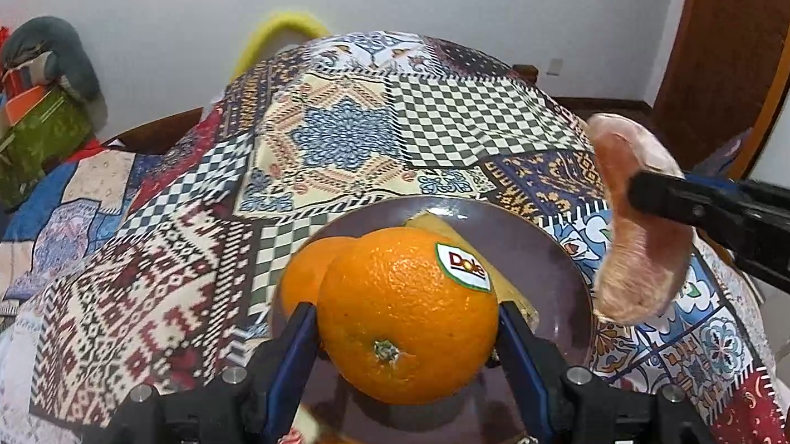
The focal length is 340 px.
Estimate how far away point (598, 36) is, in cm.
141.3
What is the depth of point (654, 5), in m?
1.28
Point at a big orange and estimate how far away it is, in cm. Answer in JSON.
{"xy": [408, 327], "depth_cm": 8.9}
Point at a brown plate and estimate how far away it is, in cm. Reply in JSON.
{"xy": [473, 423], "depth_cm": 14.5}
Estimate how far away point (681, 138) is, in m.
1.52
